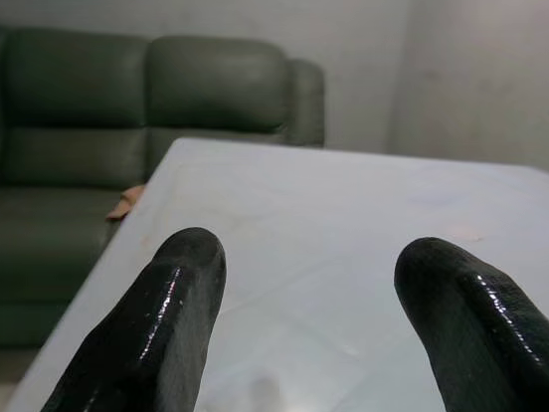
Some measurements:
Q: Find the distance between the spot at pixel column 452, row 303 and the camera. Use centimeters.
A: 7.6 cm.
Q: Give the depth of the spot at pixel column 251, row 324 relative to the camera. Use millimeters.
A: 288 mm.
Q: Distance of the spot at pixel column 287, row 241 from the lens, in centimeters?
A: 42.0 cm.
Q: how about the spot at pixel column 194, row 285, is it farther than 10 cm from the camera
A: No.
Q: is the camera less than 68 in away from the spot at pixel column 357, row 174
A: Yes.
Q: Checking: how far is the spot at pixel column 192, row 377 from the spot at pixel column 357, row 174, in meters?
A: 0.789 m.
